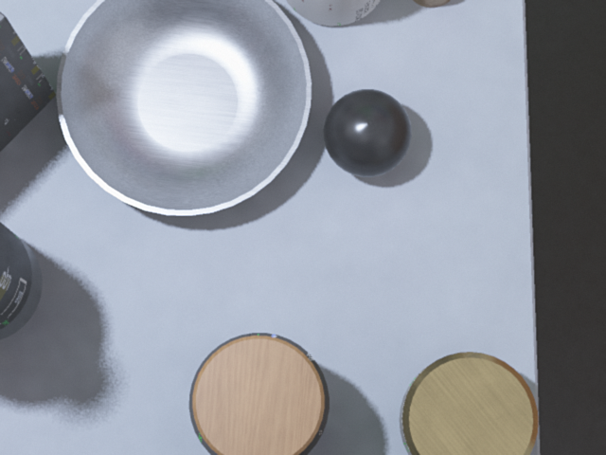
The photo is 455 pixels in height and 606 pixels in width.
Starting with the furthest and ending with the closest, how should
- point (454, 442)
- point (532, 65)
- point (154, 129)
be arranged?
point (532, 65) → point (154, 129) → point (454, 442)

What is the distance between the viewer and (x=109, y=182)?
0.969m

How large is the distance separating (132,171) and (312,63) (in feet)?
0.462

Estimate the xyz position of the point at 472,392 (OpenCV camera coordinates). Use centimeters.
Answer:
(10.6, 10.3, 94.8)

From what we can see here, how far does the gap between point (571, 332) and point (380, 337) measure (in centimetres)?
83.2

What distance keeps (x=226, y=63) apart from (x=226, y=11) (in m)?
0.034

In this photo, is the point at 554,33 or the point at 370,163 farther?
the point at 554,33

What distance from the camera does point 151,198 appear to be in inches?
38.39

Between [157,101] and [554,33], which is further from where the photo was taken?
[554,33]

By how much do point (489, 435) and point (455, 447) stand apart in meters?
0.022

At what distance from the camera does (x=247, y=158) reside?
99.4 centimetres

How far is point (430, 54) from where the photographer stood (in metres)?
1.017

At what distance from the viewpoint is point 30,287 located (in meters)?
0.952

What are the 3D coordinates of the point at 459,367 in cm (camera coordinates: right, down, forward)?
(9.8, 8.7, 95.0)

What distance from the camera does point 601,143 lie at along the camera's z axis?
181.0cm

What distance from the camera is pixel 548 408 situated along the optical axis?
1.762 meters

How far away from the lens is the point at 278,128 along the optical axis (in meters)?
0.991
